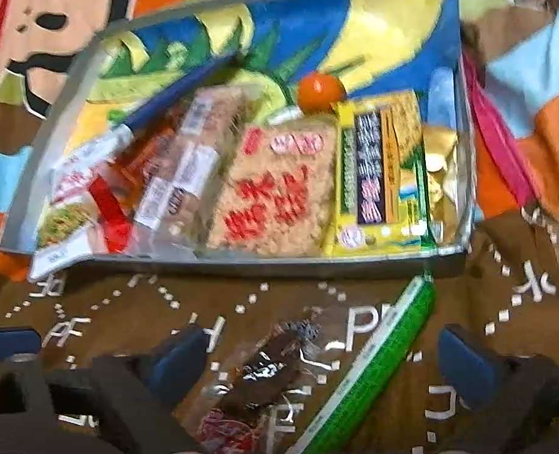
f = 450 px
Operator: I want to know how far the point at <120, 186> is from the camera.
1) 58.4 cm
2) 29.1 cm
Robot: 2
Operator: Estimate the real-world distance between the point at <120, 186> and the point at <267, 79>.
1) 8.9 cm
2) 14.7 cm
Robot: 2
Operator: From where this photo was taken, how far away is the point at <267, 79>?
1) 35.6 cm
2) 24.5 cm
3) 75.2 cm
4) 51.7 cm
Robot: 1
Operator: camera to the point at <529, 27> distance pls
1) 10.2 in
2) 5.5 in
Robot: 1
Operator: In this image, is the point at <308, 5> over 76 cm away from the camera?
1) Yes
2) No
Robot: 2
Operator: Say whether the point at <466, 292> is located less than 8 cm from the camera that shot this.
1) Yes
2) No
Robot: 2
